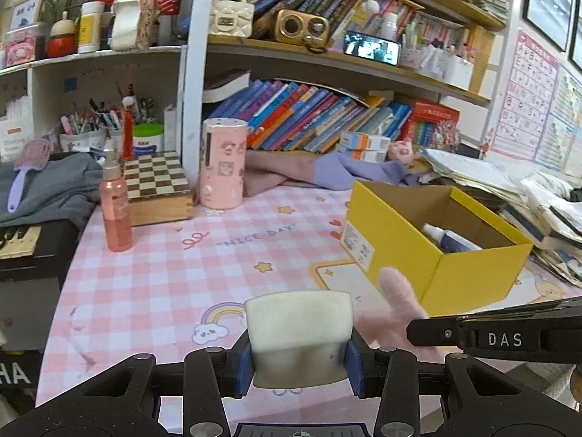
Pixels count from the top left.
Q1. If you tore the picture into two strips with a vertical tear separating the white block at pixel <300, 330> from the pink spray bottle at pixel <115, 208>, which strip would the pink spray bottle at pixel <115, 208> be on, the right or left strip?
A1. Left

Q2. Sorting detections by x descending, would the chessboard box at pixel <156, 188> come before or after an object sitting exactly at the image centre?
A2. After

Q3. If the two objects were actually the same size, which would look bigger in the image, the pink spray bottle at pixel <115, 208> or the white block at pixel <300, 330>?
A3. The white block

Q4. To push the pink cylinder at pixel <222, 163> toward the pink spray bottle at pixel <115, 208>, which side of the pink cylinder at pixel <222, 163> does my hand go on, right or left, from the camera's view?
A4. Right

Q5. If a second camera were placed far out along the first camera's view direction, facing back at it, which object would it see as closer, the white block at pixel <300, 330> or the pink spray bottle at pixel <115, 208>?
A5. The pink spray bottle

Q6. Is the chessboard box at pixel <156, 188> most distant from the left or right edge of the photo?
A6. Right

